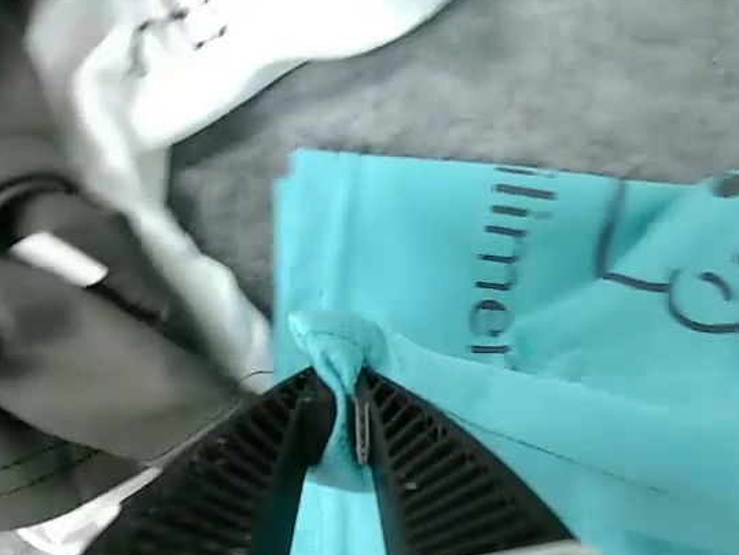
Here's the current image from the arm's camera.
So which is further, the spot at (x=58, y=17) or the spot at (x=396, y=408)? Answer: the spot at (x=58, y=17)
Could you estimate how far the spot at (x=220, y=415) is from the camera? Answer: 6.2 inches
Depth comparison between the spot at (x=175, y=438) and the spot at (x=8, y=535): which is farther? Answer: the spot at (x=8, y=535)
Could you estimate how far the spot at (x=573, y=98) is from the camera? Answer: 7.6 inches
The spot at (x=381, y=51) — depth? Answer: 7.7 inches
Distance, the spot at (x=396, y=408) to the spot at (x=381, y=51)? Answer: 4.8 inches
